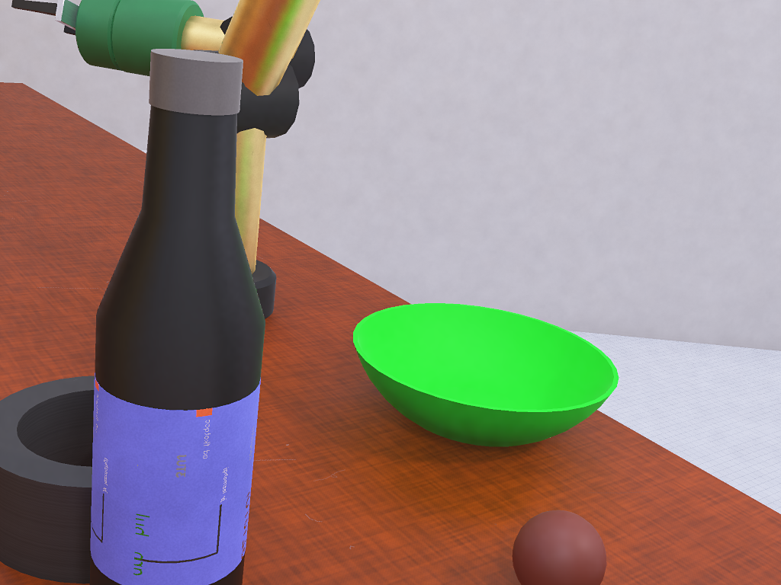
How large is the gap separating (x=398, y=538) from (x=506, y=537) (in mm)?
57

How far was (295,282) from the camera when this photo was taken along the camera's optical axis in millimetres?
806

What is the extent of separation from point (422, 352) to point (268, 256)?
275mm

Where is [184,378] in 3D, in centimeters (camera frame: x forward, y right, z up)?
(31.0, -7.0, -2.9)

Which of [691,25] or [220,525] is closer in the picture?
[220,525]

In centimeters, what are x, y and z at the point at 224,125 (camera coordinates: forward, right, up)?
(30.3, -5.5, 5.5)

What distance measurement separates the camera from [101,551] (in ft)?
1.119

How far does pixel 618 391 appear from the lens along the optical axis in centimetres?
286.6

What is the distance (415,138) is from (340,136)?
0.818 feet

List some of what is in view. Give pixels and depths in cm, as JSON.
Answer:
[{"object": "bowl", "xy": [483, 372], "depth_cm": 64.6}, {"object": "bottle", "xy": [178, 350], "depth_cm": 30.6}]

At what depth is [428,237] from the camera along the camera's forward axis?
318.2 cm

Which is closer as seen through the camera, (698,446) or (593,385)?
(593,385)

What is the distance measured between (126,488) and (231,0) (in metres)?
2.769

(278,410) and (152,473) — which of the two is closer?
(152,473)

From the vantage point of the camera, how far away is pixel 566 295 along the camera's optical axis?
329.0 cm

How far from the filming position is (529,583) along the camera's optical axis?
0.411m

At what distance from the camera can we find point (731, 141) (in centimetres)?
313.9

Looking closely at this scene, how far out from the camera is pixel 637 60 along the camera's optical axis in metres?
3.026
